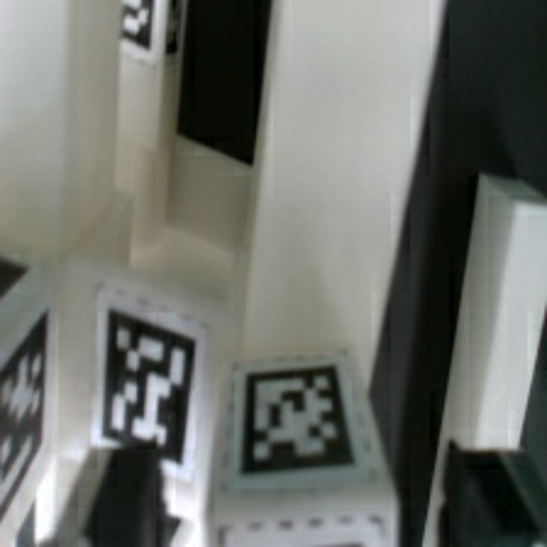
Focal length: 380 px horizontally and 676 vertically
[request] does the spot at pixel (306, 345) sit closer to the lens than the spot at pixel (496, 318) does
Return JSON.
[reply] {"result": true}
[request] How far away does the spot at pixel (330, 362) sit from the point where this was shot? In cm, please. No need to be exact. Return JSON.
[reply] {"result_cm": 8}
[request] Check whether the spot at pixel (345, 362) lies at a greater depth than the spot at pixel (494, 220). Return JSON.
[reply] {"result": false}
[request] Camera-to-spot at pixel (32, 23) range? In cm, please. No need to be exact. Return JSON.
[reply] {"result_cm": 7}
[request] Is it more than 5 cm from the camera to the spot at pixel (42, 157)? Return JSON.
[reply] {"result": true}
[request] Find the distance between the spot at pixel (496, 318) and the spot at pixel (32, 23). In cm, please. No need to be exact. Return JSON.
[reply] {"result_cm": 18}
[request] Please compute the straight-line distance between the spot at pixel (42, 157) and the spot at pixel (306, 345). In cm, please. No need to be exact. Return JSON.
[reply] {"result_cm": 6}
